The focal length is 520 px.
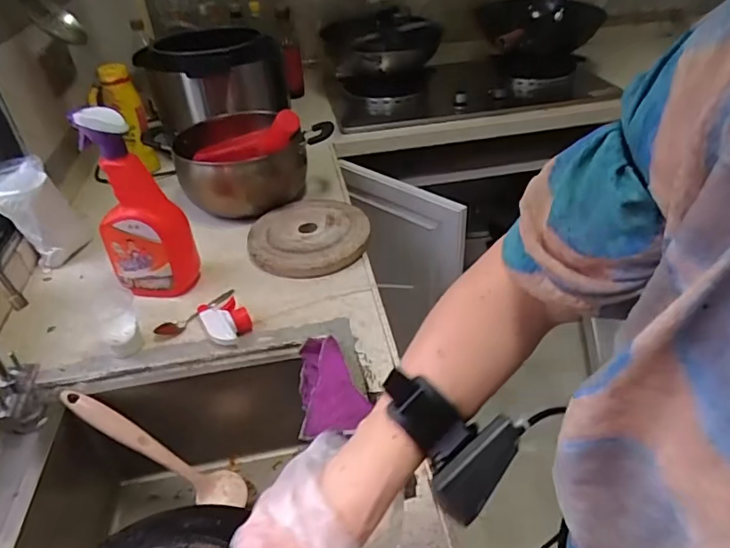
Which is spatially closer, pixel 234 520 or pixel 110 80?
pixel 234 520

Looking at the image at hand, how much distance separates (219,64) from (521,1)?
1.245 metres

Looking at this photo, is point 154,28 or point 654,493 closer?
point 654,493

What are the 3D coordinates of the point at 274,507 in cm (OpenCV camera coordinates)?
(-6.2, 15.8, 36.1)

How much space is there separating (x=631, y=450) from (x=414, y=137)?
1157 millimetres

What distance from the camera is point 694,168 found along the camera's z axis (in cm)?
23.0

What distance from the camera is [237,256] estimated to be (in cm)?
89.7

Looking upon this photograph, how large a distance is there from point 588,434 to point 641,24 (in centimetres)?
207.1

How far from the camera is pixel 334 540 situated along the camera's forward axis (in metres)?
0.335

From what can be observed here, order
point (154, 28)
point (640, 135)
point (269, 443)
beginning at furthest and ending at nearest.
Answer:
point (154, 28) > point (269, 443) > point (640, 135)

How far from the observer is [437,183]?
5.021 feet

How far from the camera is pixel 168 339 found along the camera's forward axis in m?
0.738

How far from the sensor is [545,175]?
34.5cm

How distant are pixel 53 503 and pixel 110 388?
211 millimetres

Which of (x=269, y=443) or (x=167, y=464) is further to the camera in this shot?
(x=269, y=443)

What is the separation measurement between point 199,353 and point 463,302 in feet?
1.517

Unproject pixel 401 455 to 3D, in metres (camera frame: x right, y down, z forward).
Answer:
(0.024, 0.117, 0.342)

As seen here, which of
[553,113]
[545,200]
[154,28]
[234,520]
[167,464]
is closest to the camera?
[545,200]

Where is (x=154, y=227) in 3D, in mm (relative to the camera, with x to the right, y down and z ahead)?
(-305, -68, 756)

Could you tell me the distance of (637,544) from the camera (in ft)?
0.946

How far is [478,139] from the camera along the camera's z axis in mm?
1393

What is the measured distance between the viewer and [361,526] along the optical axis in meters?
0.337

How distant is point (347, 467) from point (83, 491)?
58.5 cm
